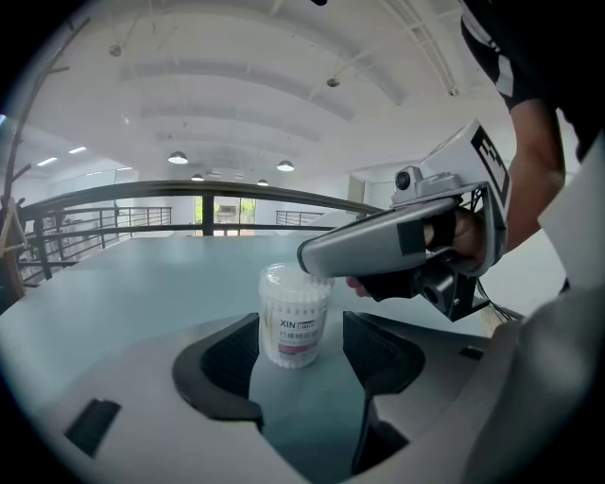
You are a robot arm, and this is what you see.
* **camera depth of pixel (x=260, y=218) (m):** 6.59
* **camera-nearest of pixel (x=350, y=195) and pixel (x=269, y=245):** pixel (x=269, y=245)
* **which nearer pixel (x=303, y=158) or pixel (x=233, y=129):** pixel (x=233, y=129)
* **pixel (x=233, y=129) distance from pixel (x=225, y=267) (m):** 5.04
* **pixel (x=219, y=149) depth estimate (m):** 4.16
* **camera depth of pixel (x=225, y=267) (m):** 0.32
